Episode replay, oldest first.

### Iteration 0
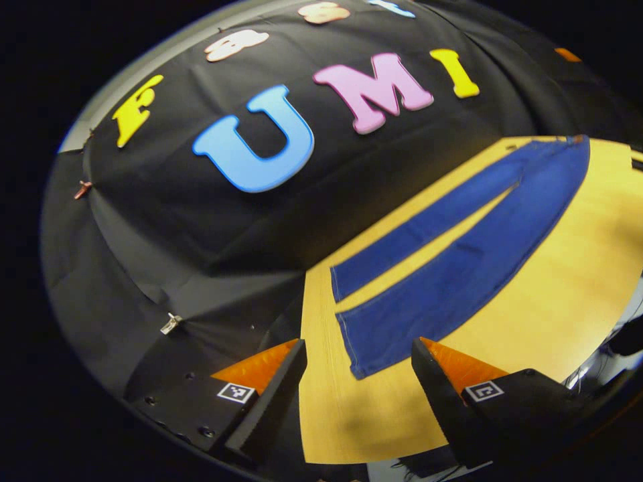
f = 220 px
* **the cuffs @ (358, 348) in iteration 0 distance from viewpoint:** 327 millimeters
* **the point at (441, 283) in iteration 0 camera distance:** 327 millimeters

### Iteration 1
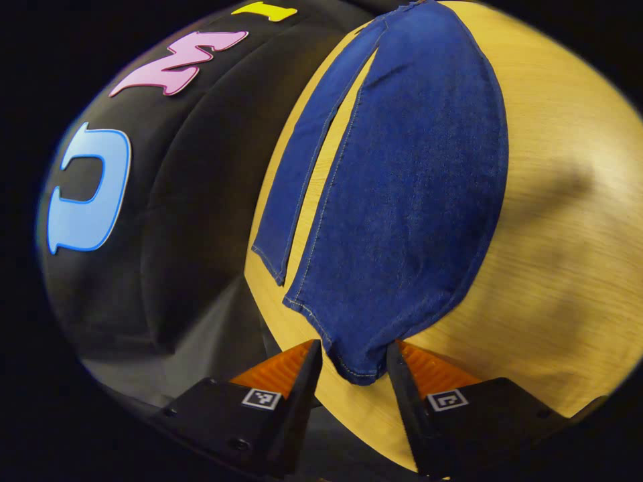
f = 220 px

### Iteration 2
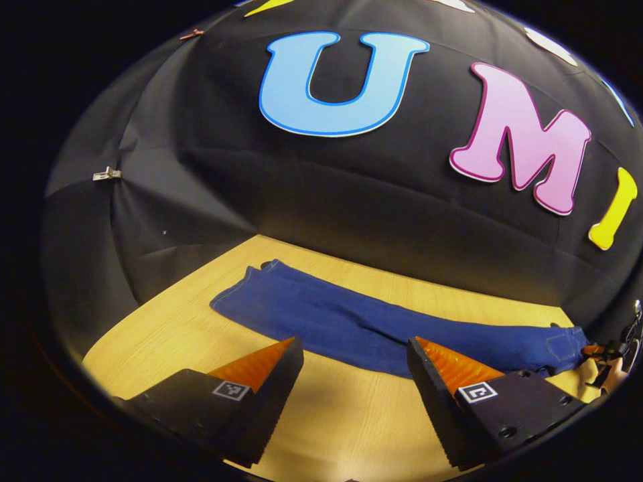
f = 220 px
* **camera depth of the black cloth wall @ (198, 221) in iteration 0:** 583 millimeters
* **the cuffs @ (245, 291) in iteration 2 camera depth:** 413 millimeters
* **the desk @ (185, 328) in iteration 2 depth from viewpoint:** 297 millimeters
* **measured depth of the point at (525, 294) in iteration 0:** 181 millimeters
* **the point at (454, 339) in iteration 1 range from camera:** 90 millimeters
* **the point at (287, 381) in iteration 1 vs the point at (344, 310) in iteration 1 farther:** the point at (344, 310) in iteration 1
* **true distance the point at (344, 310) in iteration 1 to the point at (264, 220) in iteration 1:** 331 millimeters
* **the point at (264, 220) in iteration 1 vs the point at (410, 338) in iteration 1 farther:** the point at (264, 220) in iteration 1
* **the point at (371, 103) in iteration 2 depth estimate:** 295 millimeters
